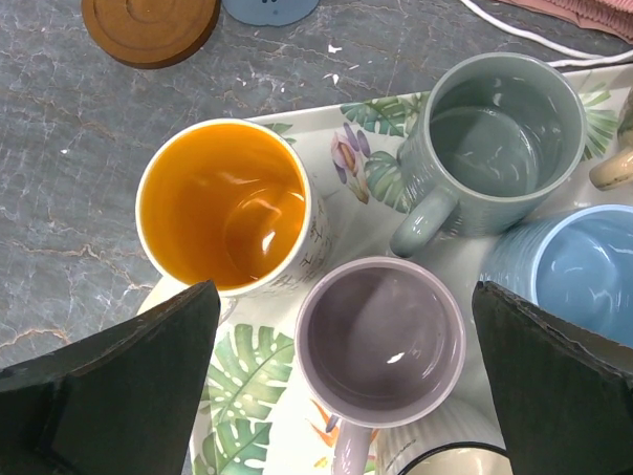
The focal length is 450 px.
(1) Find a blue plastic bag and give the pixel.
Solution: Blue plastic bag not visible.
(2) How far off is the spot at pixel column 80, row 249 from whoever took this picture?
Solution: Roughly 0.360 m.
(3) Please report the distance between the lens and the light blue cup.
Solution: Roughly 0.300 m.
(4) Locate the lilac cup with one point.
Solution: column 380, row 339
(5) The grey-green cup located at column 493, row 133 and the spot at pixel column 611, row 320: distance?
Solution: Roughly 0.154 m.
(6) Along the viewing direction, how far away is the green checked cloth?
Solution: No green checked cloth in this image.
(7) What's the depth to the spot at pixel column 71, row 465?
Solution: Roughly 0.074 m.
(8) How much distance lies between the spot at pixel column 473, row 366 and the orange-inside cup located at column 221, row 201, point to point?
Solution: Roughly 0.208 m.
